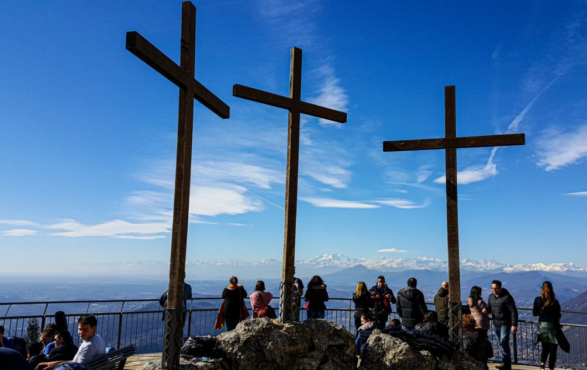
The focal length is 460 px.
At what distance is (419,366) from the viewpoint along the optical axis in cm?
790

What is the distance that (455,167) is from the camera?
9280 mm

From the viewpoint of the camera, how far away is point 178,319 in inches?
275

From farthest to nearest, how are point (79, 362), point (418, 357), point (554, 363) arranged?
point (554, 363) > point (418, 357) > point (79, 362)

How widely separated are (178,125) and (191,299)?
486 cm

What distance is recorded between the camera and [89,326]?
6.52 metres

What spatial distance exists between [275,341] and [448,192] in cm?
443

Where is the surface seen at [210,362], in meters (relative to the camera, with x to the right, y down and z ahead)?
(-1.27, 2.70, 7.08)

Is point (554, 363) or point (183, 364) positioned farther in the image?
point (554, 363)

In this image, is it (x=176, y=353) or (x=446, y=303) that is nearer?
(x=176, y=353)

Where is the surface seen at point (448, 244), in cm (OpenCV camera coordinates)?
(304, 116, 908)

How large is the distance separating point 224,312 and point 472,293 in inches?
225

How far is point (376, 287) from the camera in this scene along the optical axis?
441 inches

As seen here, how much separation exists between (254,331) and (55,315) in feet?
17.0

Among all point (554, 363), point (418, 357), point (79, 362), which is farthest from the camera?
point (554, 363)

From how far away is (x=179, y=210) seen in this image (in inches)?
278

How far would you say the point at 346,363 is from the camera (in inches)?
315

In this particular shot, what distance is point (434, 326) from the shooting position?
8.55m

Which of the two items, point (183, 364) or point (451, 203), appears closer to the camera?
point (183, 364)

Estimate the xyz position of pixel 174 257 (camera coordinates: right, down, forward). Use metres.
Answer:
(-1.79, 1.09, 7.00)

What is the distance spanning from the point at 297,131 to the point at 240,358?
164 inches

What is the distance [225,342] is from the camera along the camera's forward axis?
7.58 meters

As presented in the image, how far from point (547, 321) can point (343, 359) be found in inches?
188
